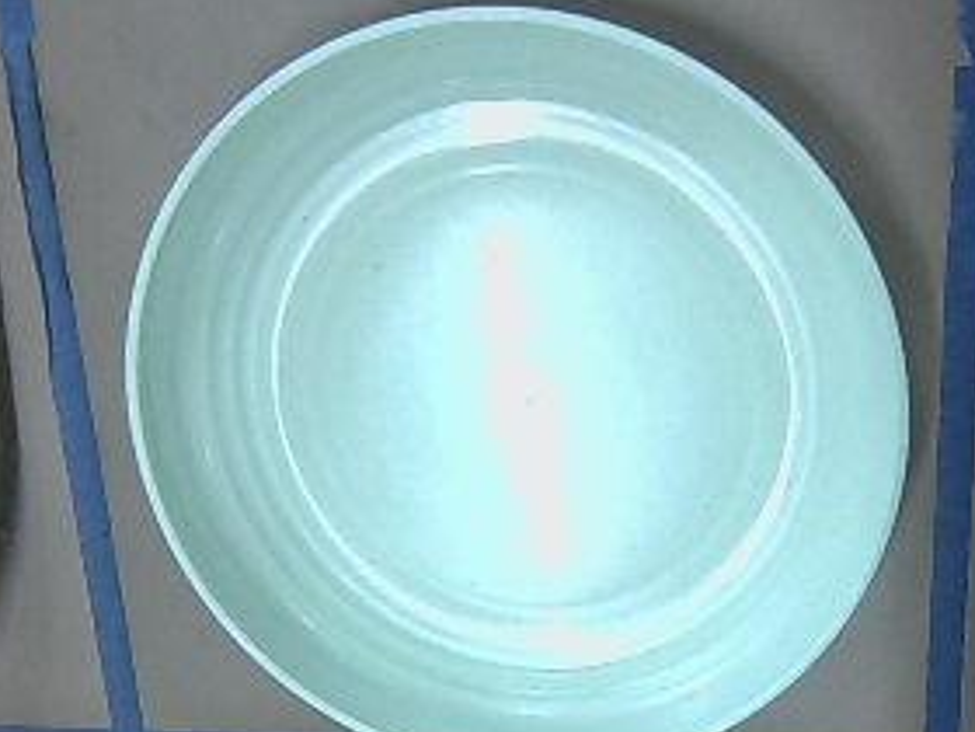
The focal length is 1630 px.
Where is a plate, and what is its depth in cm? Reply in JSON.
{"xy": [520, 395], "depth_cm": 42.1}
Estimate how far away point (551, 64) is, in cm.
37.7
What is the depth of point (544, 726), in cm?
44.4
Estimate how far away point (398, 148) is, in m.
0.395
